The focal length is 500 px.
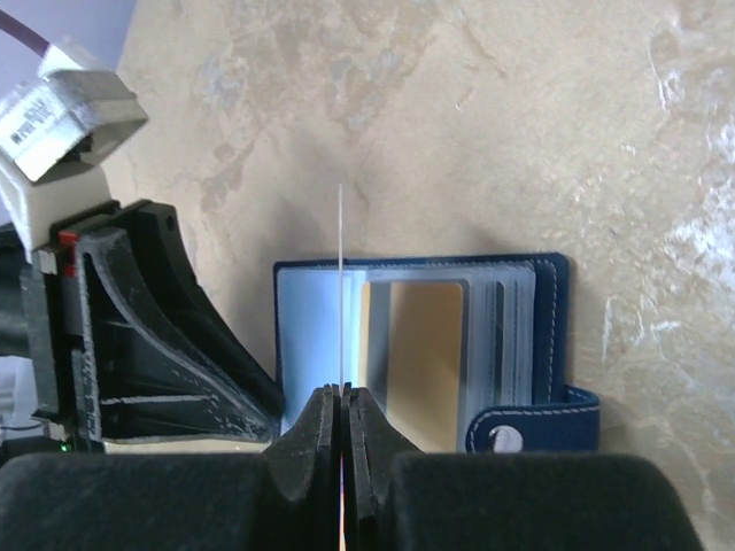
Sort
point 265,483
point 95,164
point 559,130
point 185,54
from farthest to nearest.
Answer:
1. point 185,54
2. point 95,164
3. point 559,130
4. point 265,483

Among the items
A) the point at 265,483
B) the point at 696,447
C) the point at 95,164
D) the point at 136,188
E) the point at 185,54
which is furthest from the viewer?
the point at 136,188

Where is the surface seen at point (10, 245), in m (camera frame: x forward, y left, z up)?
(0.221, 0.164, 0.014)

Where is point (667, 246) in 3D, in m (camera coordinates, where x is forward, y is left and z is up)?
(0.144, -0.085, 0.008)

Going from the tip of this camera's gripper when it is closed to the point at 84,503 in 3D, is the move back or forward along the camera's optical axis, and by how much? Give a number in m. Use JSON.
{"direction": "back", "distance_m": 0.116}

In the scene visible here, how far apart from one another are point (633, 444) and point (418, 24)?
7.13 inches

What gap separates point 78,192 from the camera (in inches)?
8.34

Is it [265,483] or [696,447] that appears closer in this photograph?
[265,483]

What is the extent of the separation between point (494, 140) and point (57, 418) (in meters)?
0.217

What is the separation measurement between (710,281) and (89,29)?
1.920 ft

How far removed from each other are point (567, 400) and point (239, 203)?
0.229m

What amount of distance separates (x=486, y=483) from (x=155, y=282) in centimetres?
23.2

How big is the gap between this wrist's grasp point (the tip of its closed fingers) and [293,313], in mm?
103

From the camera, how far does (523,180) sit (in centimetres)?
17.7

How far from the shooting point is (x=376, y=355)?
198mm

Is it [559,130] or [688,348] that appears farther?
[559,130]

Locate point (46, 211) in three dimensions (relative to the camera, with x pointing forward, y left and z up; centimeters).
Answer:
(19.4, 12.8, 2.6)

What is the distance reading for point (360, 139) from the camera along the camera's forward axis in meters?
0.238

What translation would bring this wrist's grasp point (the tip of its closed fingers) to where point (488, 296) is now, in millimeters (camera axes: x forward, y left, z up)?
(17, -47, 21)

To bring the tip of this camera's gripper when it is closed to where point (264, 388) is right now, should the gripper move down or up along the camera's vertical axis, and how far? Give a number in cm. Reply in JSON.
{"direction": "down", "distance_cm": 2.8}

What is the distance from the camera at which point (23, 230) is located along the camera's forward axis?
188 mm

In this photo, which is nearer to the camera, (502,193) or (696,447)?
(696,447)

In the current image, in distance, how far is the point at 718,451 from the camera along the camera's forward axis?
0.132 m

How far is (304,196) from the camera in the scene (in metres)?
0.267

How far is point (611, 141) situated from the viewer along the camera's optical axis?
156 mm

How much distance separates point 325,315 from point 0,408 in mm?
827

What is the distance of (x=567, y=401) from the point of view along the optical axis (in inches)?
6.26
